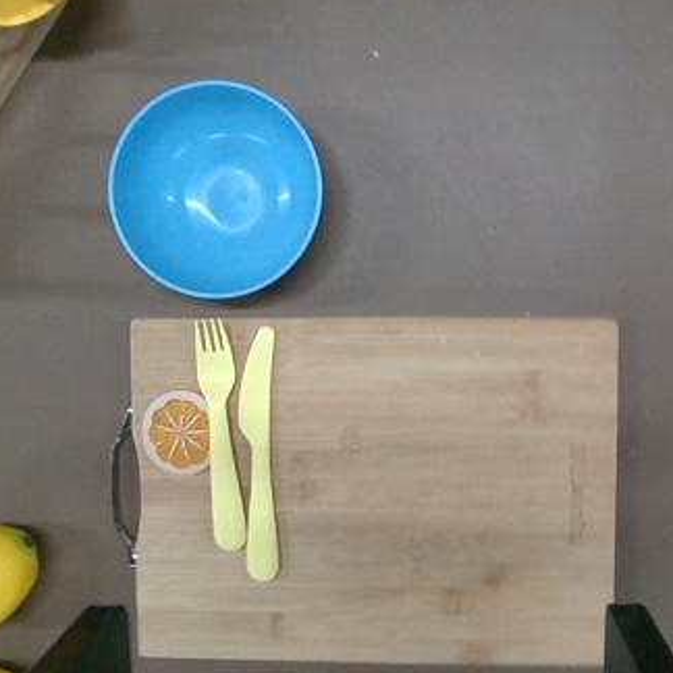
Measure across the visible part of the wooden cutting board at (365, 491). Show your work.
Physical size ~ 32.1 cm
Endpoints: (142, 491), (613, 491)
Apparent size = 613 - 142 = 471 px
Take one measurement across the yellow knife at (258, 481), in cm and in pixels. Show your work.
Physical size ~ 16.7 cm
Endpoints: (256, 335), (261, 580)
Apparent size = sqrt((261 - 256)**2 + (580 - 335)**2) = 245 px
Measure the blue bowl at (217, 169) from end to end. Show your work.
Physical size ~ 13.4 cm
Endpoints: (214, 82), (214, 298)
Apparent size = 298 - 82 = 216 px
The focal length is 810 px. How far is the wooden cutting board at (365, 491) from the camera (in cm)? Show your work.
Distance from the camera = focal length * physical size / apparent size = 810 * 32.1 / 471 = 55.2 cm
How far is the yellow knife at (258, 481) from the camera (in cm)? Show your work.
Distance from the camera = focal length * physical size / apparent size = 810 * 16.7 / 245 = 55.2 cm
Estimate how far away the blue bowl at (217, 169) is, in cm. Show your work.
Distance from the camera = focal length * physical size / apparent size = 810 * 13.4 / 216 = 50.2 cm
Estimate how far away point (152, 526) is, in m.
0.553
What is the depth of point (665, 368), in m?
0.549
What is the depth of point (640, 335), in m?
0.548
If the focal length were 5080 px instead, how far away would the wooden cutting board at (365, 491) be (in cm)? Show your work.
Distance from the camera = focal length * physical size / apparent size = 5080 * 32.1 / 471 = 346.2 cm
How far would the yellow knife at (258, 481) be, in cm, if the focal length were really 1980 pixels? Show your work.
Distance from the camera = focal length * physical size / apparent size = 1980 * 16.7 / 245 = 135.0 cm
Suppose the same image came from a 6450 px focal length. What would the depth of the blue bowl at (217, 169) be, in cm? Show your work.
Distance from the camera = focal length * physical size / apparent size = 6450 * 13.4 / 216 = 400.1 cm
